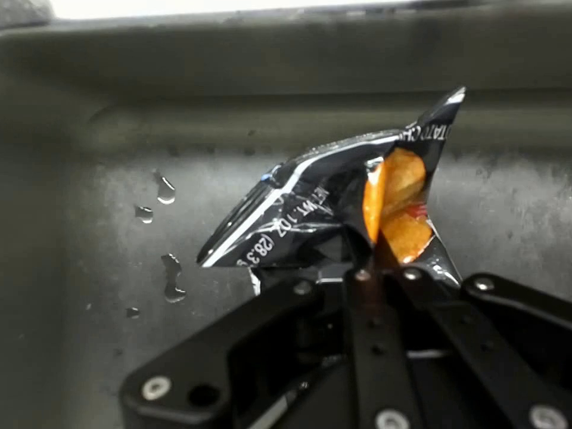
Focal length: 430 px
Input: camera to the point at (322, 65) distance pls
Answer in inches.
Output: Approximately 7.7 in
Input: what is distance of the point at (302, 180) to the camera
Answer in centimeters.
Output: Approximately 15.1 cm
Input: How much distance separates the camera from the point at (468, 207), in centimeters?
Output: Approximately 25.4 cm
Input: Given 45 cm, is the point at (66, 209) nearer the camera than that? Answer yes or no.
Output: Yes
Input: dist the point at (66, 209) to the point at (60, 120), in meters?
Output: Approximately 0.064 m
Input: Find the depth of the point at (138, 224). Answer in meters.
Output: Approximately 0.294 m
